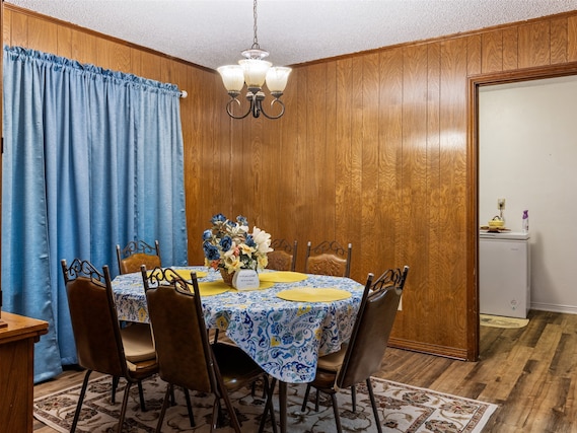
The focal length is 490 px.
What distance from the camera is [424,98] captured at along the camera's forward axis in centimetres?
389

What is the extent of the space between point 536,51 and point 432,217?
141 cm

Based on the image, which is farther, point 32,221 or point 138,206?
point 138,206

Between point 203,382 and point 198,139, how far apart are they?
2923mm

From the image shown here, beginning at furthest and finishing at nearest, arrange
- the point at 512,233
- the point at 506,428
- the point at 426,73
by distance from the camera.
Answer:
1. the point at 512,233
2. the point at 426,73
3. the point at 506,428

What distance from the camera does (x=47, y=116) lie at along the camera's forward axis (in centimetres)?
340

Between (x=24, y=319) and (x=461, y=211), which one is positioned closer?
(x=24, y=319)

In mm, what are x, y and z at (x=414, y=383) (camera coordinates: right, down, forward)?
(841, 1118, 3233)

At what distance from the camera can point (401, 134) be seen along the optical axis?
4.00m

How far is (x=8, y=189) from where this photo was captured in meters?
3.18

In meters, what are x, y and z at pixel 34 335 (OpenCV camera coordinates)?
(-0.78, 0.36, 1.52)

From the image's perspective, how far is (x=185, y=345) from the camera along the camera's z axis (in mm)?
2112

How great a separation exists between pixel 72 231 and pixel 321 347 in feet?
7.17

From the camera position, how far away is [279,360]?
7.23ft

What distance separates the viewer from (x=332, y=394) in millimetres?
2218

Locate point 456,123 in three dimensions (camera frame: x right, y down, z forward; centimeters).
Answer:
(131, -72, 375)

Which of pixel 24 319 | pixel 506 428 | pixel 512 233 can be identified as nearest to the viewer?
pixel 24 319

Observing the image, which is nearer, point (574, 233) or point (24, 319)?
point (24, 319)

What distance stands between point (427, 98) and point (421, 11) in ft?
2.52

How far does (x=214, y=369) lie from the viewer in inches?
85.1

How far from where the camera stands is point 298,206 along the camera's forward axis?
4.60 meters

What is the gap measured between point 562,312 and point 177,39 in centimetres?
478

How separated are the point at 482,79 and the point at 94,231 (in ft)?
10.3
